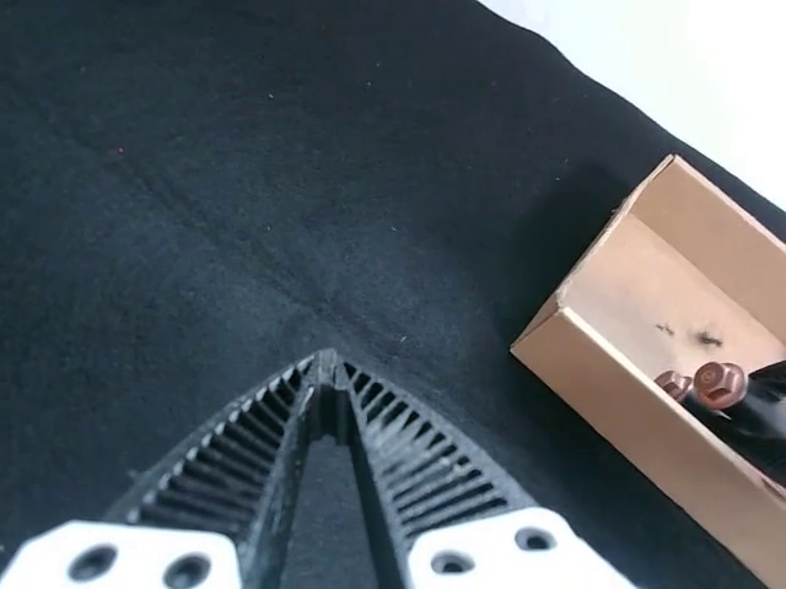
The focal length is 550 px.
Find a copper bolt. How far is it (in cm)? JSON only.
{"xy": [721, 383], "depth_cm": 21.3}
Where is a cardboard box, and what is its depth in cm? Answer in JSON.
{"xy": [683, 269], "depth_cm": 31.4}
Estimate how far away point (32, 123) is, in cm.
21.4
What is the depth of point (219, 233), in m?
0.217
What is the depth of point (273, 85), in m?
0.274
